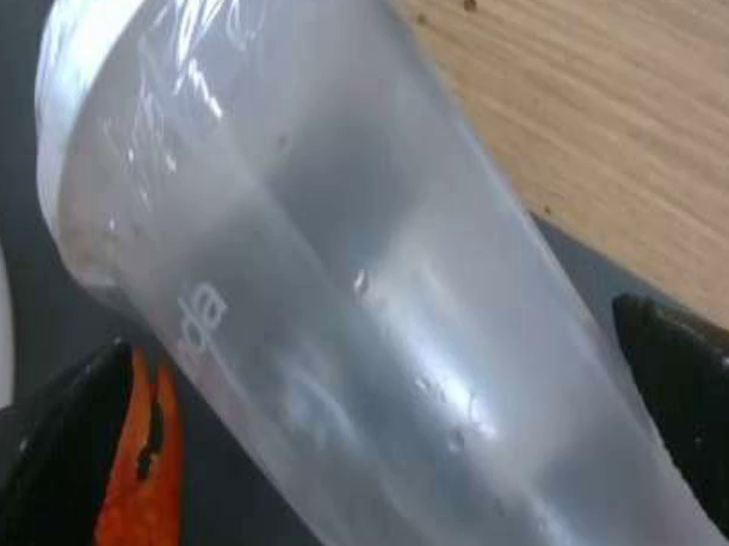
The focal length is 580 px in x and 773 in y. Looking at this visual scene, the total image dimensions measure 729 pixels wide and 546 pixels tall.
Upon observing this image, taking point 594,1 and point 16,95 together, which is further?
point 594,1

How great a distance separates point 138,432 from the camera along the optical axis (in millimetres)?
145

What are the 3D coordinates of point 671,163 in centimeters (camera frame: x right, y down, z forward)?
(10.6, -2.8, 20.8)

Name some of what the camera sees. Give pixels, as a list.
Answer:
- clear plastic cup (322, 243)

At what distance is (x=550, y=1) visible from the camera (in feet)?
0.744

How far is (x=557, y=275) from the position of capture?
175mm

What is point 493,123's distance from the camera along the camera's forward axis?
207mm

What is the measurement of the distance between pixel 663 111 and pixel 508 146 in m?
0.059

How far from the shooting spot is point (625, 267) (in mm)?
193

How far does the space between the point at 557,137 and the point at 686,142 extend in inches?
1.81

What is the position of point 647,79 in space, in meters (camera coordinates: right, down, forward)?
(0.102, -0.053, 0.219)

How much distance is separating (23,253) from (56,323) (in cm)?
2.2

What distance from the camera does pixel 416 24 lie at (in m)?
0.217

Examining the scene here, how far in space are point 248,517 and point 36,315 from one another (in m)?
0.081

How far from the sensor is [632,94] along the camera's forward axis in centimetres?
21.7

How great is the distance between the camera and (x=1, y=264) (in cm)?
16.8
